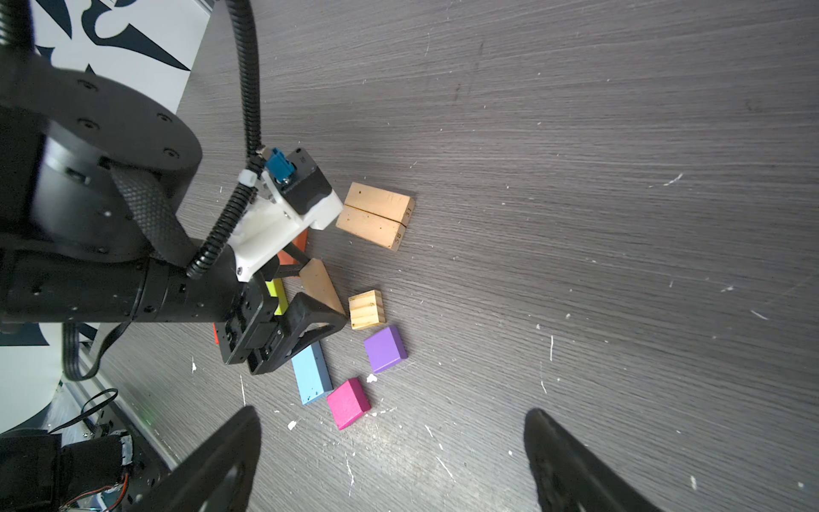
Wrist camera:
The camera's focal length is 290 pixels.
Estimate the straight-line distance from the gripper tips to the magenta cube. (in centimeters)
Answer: It's 17.9 cm.
